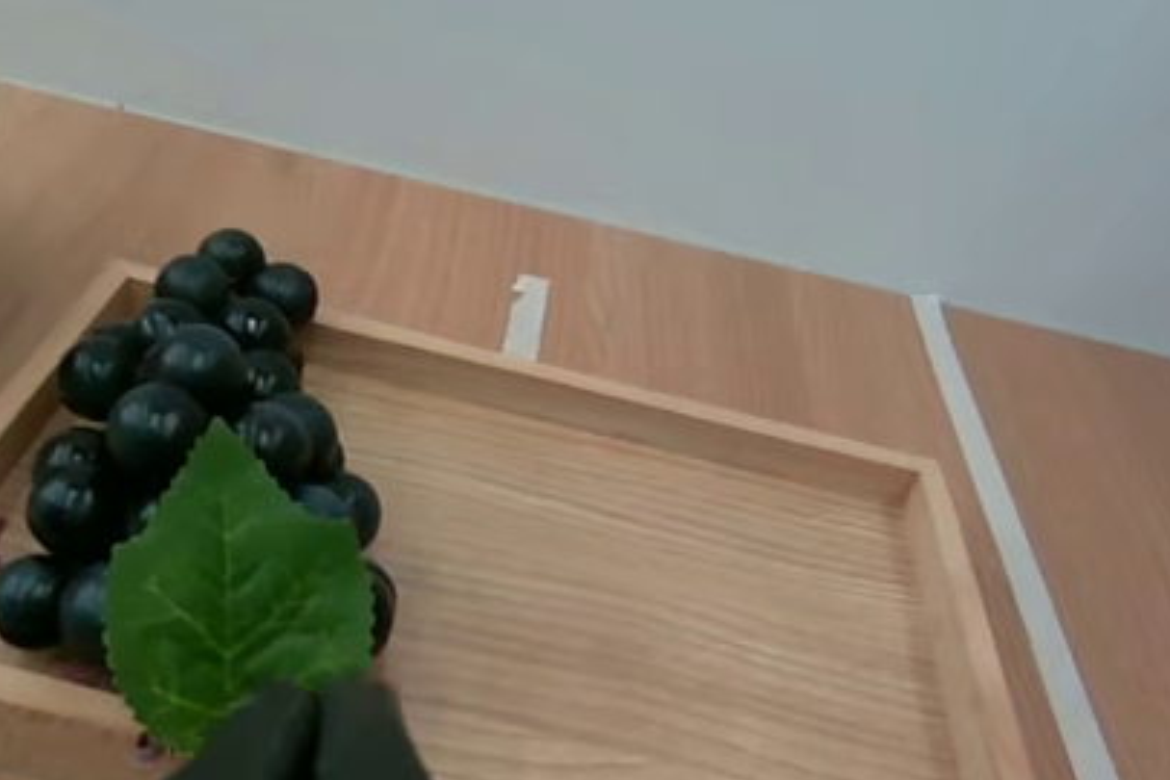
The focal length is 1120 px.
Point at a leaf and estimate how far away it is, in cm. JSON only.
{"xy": [238, 593], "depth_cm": 21.6}
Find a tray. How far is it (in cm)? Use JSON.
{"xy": [689, 665], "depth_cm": 27.8}
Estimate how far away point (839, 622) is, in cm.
30.0
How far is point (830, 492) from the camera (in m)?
0.342
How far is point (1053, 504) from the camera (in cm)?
37.5
